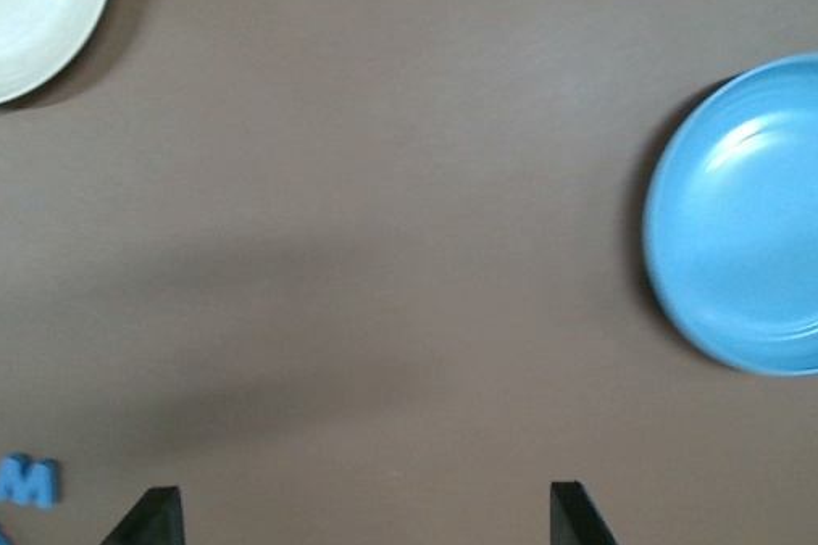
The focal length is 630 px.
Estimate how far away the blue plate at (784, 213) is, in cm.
39.5
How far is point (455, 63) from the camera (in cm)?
38.8
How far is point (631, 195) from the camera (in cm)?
40.2
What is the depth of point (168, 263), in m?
0.400
